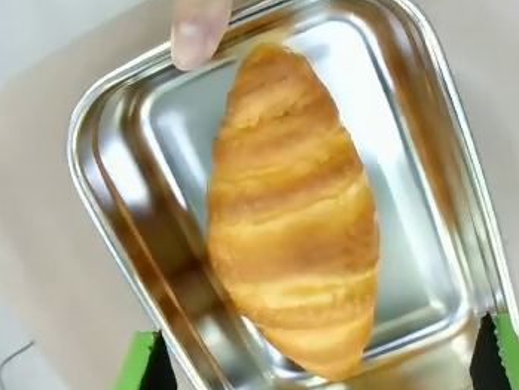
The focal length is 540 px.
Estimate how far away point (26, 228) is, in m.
0.243
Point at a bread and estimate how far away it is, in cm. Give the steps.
Location: (290, 201)
Endpoints: (208, 209), (376, 214)
Apparent span = √((376 − 208)² + (214 − 209)²) = 168 px
True span ≈ 6.2 cm
Distance from the camera = focal length × true span ÷ apparent span = 540 × 6.2 ÷ 168 = 19.9 cm
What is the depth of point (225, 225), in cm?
19.4
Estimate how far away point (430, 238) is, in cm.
23.8
